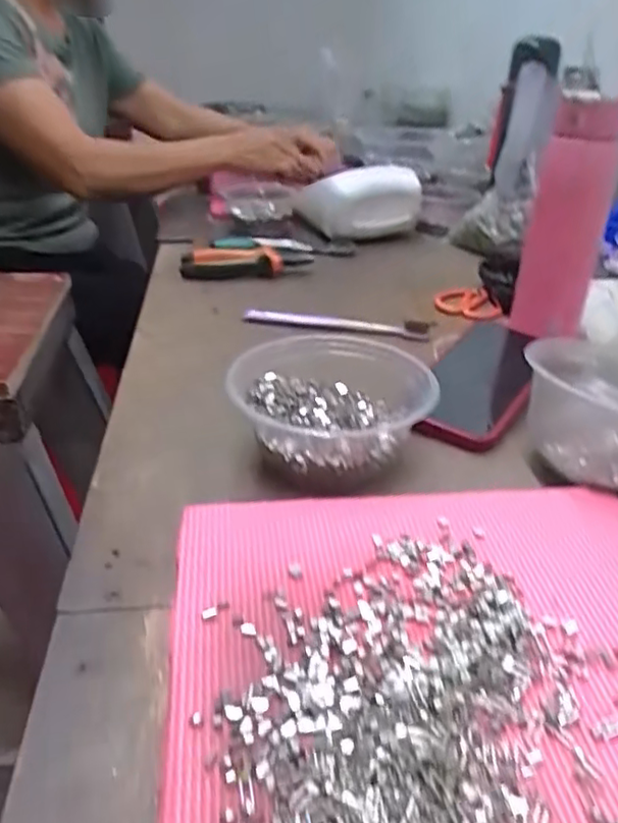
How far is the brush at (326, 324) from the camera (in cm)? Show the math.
Edges: (244, 313), (428, 332)
Physical span across the view ≈ 18.2 cm
Span in the image = √((428 − 244)² + (332 − 313)²) = 185 px
Focal length ≈ 660 px
Distance = focal length × physical span / span in the image = 660 × 18.2 / 185 = 64.9 cm
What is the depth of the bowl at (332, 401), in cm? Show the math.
Edges: (225, 390), (440, 390)
Physical span across the view ≈ 15.0 cm
Span in the image = 440 − 225 = 215 px
Distance = focal length × physical span / span in the image = 660 × 15.0 / 215 = 46.0 cm
